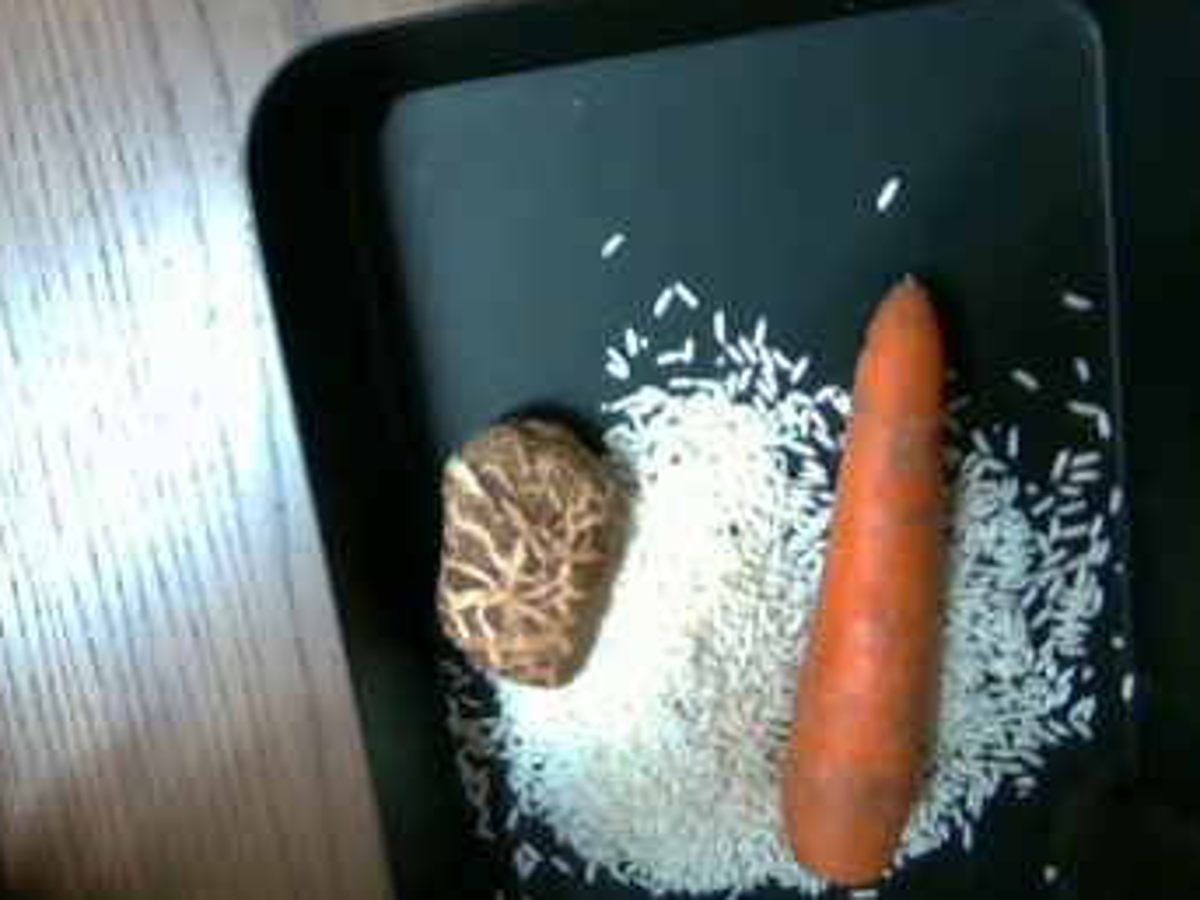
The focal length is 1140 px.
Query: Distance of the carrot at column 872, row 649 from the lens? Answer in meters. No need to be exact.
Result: 0.25 m
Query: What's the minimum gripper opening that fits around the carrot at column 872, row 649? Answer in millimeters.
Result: 24 mm
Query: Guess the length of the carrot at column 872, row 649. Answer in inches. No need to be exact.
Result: 5 in
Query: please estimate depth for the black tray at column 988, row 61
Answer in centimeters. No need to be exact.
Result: 24 cm
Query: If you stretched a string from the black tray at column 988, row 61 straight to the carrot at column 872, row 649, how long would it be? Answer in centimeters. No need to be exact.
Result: 13 cm
